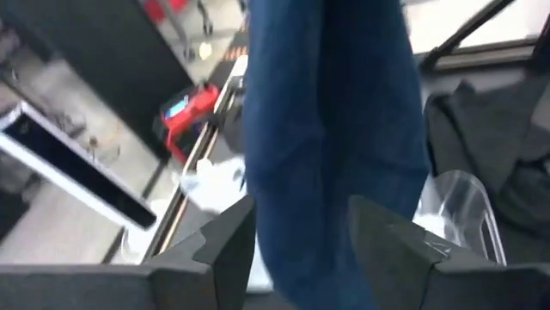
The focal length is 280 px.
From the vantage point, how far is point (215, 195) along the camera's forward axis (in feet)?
1.862

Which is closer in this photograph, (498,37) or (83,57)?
(498,37)

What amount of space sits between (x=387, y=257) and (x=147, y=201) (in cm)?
198.9

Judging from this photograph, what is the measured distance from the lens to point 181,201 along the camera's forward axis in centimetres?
60.6

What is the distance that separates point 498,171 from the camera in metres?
0.405

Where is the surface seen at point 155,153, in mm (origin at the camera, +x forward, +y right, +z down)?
(1884, -825, -26)

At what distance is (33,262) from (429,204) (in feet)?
7.729

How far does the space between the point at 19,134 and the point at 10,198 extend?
1.503 meters

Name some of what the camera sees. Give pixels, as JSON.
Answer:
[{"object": "blue cloth", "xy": [331, 129]}]

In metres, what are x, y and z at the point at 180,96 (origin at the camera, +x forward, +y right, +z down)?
(1.745, -0.612, -0.386)

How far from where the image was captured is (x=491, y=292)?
0.044 meters

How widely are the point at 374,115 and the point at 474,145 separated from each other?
40.5 cm

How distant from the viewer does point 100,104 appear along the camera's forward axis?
9.685ft

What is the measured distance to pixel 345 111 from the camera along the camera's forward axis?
0.440 ft

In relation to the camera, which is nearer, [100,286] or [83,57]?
[100,286]

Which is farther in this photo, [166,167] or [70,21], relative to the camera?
[166,167]

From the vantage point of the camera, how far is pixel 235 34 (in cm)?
306.1

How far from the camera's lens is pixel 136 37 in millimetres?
1589
